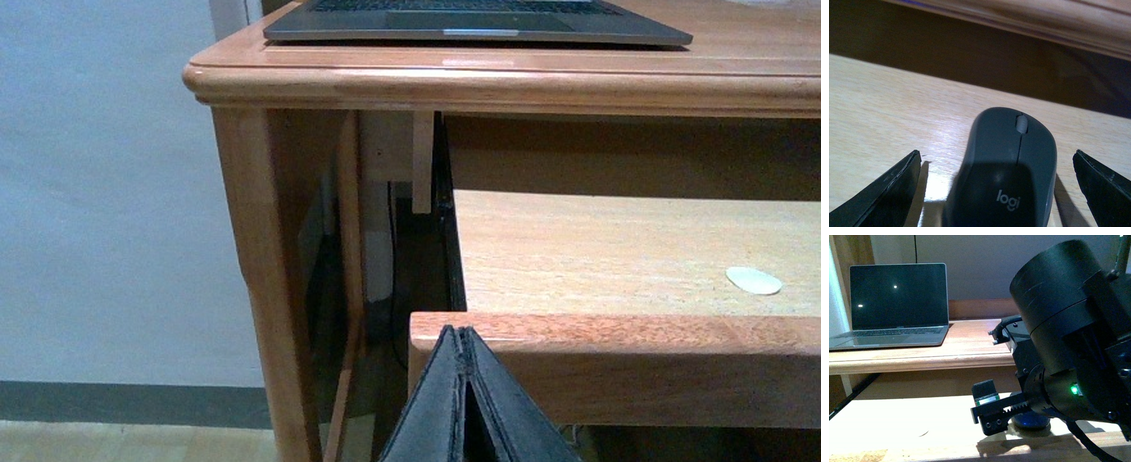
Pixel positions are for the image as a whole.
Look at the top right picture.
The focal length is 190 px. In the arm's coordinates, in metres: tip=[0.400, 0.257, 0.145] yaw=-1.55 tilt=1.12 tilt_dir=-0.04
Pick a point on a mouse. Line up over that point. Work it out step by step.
Mouse: at (1008, 165)
Where the gripper would land: (994, 158)
Offset right in the image ≈ 0.006 m
Offset up in the image ≈ -0.005 m
Image right, in the arm's axes = (cos(yaw), sin(yaw)) = (cos(-1.55), sin(-1.55)) = (0.021, -1.000)
Image up, in the arm's axes = (-sin(yaw), cos(yaw)) = (1.000, 0.021)
Move = offset right × image right + offset up × image up = 0.006 × (0.021, -1.000) + (-0.005) × (1.000, 0.021) = (-0.005, -0.006) m
New position = tip + move = (0.400, 0.257) + (-0.005, -0.006) = (0.395, 0.251) m
Distance to move = √((-0.005)² + (-0.006)²) = 0.008 m
Lined up before the move (within 0.02 m)? 0.008 < 0.02, so yes
